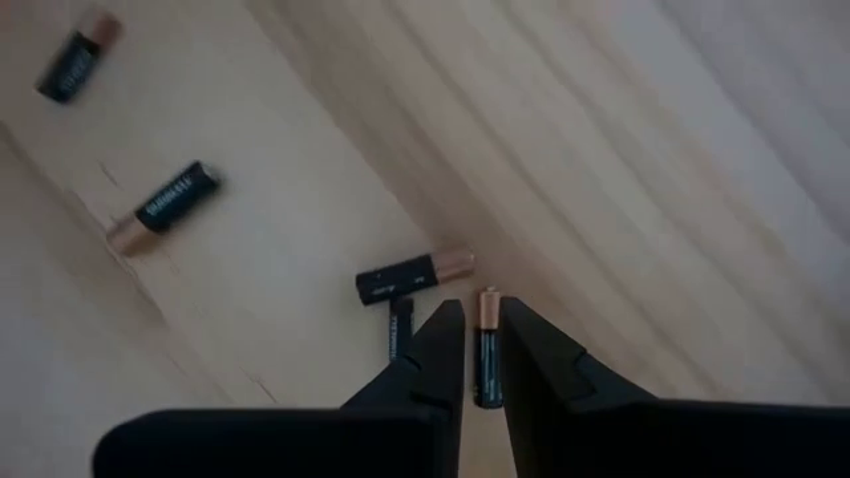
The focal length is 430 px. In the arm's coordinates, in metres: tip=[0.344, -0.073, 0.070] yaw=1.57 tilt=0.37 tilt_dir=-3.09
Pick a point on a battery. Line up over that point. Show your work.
Battery: at (485, 348)
Spot straight below the gripper: (456, 288)
Error right in the picture ≈ 0.012 m
Error up in the picture ≈ -0.024 m
Picture right, in the arm's axes = (cos(yaw), sin(yaw)) = (cos(1.57), sin(1.57)) = (0.001, 1.000)
Picture up, in the arm's axes = (-sin(yaw), cos(yaw)) = (-1.000, 0.001)
Move = error right · picture right + error up · picture up = 0.012 · (0.001, 1.000) + (-0.024) · (-1.000, 0.001) = (0.024, 0.012) m
Goal = tip + move = (0.344, -0.073) + (0.024, 0.012) = (0.368, -0.061) m
Distance to move = √(0.024² + 0.012²) = 0.027 m
Lined up already (within 0.02 m)? 0.027 ≥ 0.02, so no
